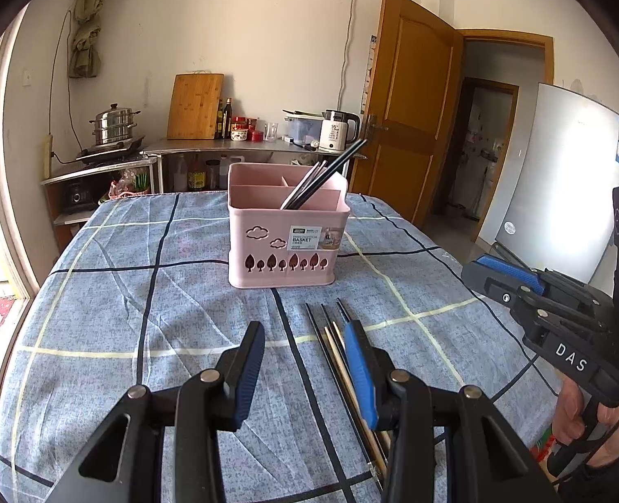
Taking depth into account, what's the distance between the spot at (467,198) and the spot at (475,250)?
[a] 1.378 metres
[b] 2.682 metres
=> [a]
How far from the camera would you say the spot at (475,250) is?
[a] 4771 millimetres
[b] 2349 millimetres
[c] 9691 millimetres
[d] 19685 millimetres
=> [b]
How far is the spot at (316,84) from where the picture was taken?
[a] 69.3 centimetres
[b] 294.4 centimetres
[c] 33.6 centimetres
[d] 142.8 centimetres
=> [d]
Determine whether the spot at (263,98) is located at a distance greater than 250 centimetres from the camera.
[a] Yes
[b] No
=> [b]
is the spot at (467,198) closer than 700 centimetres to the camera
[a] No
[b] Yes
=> [b]
